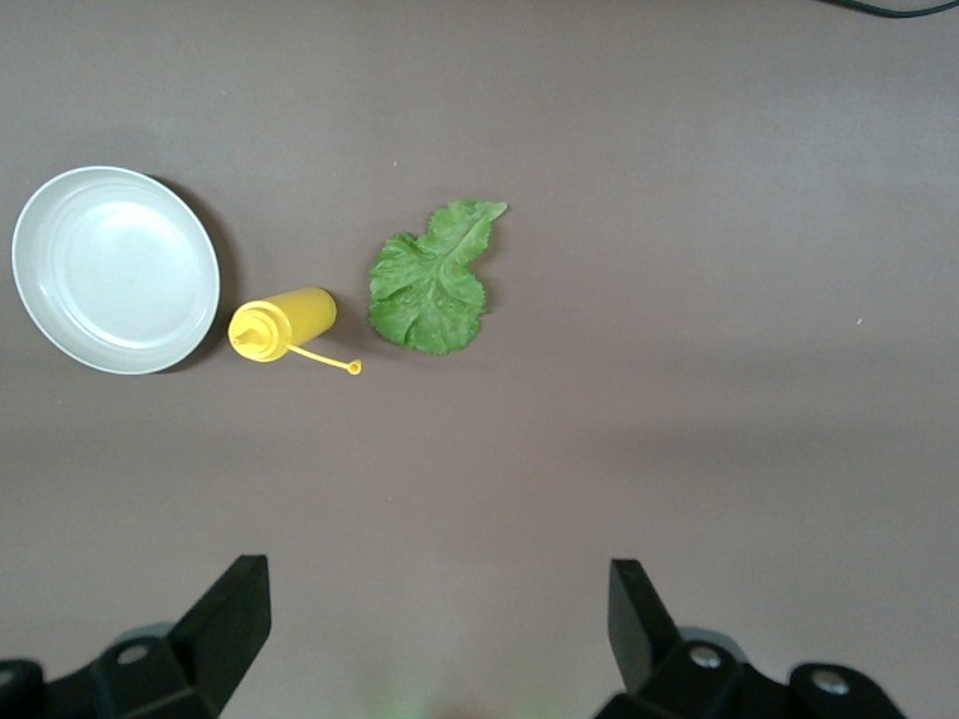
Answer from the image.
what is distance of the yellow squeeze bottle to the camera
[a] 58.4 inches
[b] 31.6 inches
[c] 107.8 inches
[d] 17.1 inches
d
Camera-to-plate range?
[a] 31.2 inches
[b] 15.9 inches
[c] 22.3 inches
c
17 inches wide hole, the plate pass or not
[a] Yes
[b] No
a
